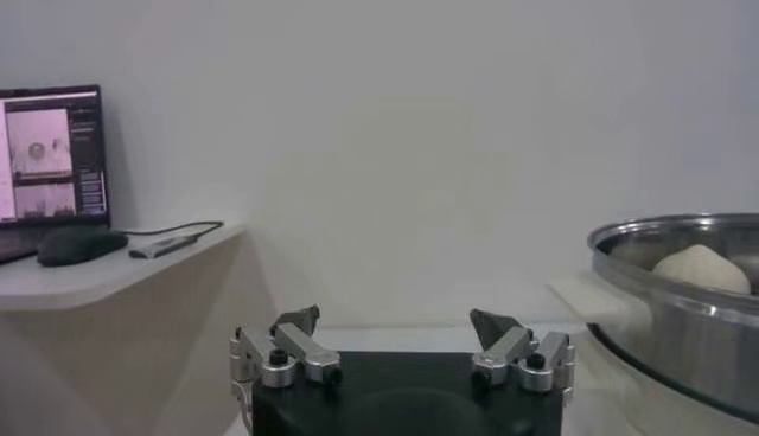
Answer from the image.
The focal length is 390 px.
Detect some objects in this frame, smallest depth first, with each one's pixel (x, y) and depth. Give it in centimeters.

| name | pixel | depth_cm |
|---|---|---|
| silver steamer pot | [702, 342] | 24.3 |
| white steamed bun | [699, 265] | 36.8 |
| black computer mouse | [65, 245] | 48.0 |
| laptop | [52, 166] | 67.5 |

